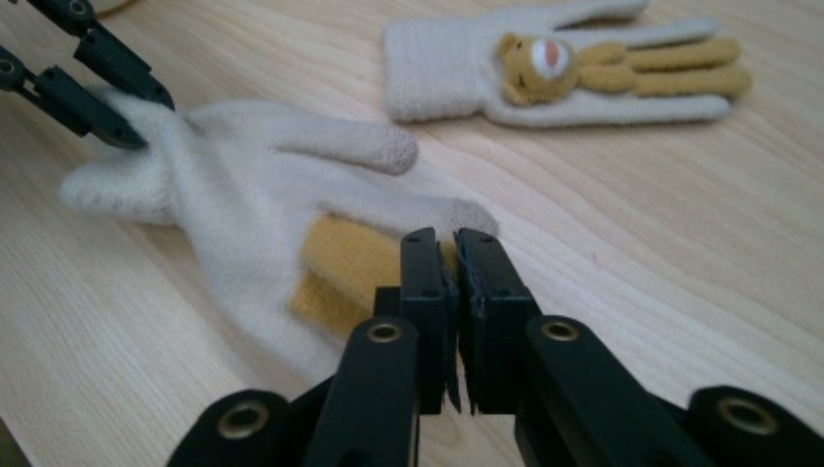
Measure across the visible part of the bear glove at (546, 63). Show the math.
Real size ≈ 19.4 cm
Endpoints: (388, 69), (734, 58)
Size in pixels = √((734 − 388)² + (69 − 58)²) = 346 px
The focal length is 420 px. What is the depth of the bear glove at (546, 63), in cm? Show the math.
Distance = focal length × real size ÷ size in pixels = 420 × 19.4 ÷ 346 = 23.5 cm
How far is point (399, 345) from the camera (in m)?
0.07
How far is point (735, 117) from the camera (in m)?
0.23
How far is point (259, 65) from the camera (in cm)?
25.8
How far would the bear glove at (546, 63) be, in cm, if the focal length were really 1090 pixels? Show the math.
Distance = focal length × real size ÷ size in pixels = 1090 × 19.4 ÷ 346 = 61.1 cm
